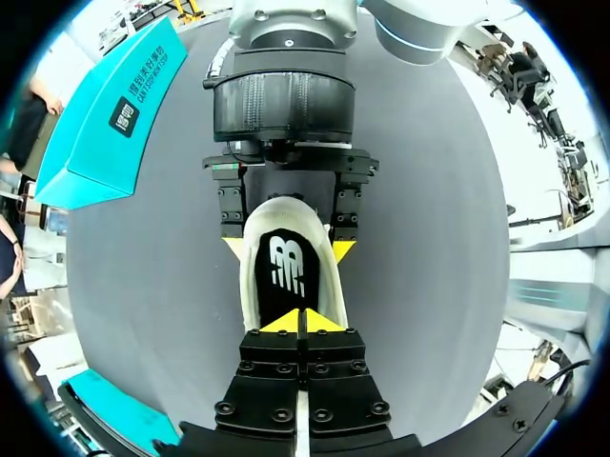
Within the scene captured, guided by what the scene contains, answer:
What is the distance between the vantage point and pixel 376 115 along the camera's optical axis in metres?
0.244

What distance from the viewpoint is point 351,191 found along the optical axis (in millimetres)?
154

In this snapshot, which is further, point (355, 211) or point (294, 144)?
point (355, 211)

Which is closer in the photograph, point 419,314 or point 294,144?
point 294,144

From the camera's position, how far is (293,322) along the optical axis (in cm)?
9.4

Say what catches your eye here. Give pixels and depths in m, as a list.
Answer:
- insole [287, 276]: 0.182 m

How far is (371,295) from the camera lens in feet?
0.726

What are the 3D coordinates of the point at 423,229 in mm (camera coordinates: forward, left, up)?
(229, -156, 4)

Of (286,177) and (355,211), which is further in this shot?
(286,177)

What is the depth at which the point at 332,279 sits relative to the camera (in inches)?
5.45

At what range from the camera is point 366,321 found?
218 millimetres

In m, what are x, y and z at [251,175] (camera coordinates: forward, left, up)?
(0.233, 0.064, 0.071)

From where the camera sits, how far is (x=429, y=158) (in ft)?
0.783

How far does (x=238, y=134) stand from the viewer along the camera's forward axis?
0.065 metres

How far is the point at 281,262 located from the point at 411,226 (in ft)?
0.549

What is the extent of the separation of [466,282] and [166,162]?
19.04 inches

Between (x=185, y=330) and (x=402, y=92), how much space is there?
496mm

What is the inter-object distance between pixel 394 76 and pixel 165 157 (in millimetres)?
409
